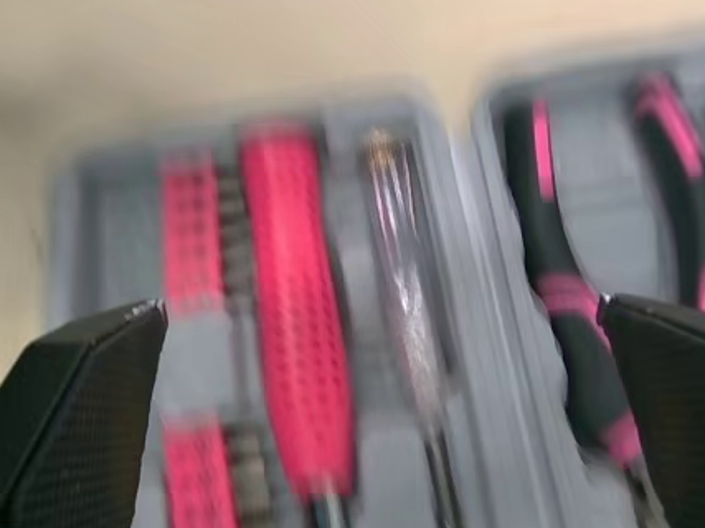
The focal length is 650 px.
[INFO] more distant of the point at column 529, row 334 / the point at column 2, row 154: The point at column 2, row 154
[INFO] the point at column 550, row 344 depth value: 17 cm
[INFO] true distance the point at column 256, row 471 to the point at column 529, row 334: 8 cm
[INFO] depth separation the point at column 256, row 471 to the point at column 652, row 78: 3 cm
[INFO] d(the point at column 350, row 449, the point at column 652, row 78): 15 cm
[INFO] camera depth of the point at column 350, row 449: 17 cm
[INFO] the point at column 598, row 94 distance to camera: 21 cm
